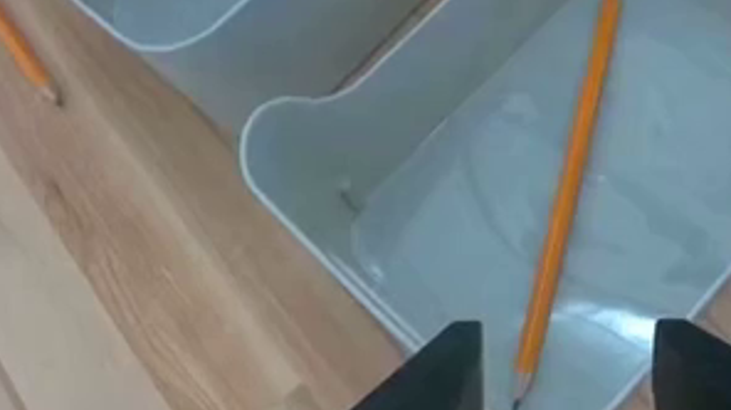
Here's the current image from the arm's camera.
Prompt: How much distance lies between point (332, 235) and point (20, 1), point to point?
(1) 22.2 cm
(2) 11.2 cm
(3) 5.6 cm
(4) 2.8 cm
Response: (1)

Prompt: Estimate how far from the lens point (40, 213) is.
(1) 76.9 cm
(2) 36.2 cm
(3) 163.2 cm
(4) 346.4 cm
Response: (2)

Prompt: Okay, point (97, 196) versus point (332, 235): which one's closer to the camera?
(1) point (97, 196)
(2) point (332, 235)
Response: (2)

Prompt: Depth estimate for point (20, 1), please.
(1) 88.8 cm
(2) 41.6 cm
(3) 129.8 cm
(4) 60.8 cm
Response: (2)

